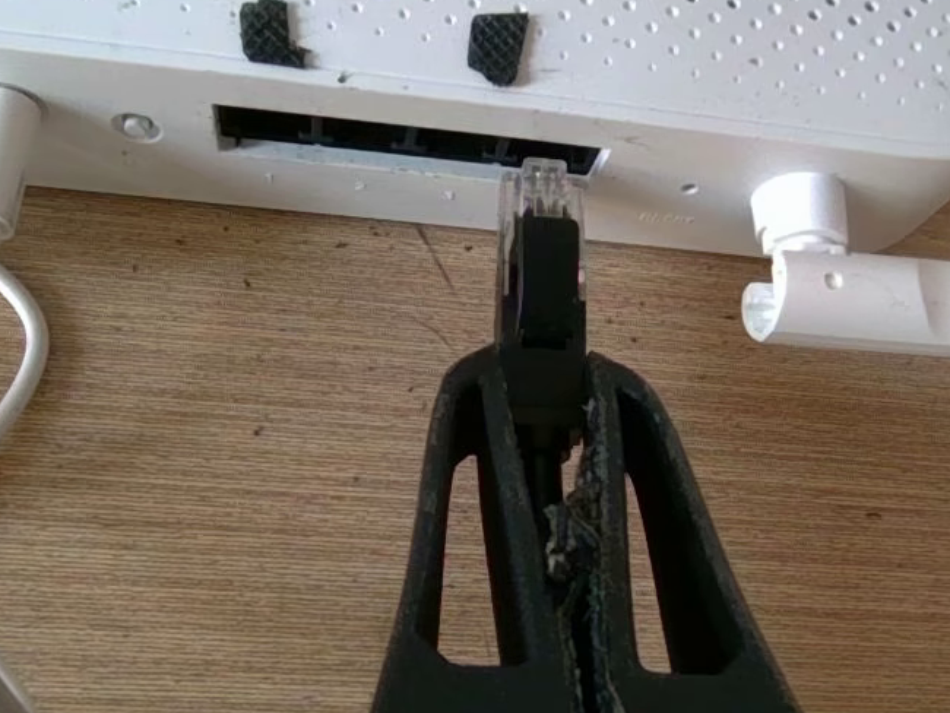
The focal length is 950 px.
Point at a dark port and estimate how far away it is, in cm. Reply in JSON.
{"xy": [243, 123], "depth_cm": 15.1}
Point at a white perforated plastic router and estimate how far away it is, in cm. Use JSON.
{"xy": [782, 28], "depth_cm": 15.0}
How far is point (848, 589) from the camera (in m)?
0.164
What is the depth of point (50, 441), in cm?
14.9
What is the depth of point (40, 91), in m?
0.140
